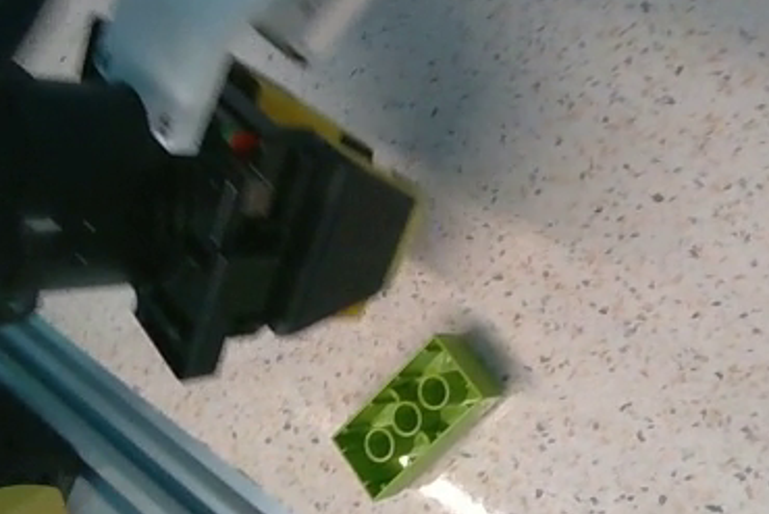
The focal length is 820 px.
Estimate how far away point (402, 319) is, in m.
0.345
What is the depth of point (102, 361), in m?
0.424
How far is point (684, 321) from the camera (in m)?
0.292
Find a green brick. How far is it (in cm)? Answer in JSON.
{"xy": [441, 392], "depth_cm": 31.9}
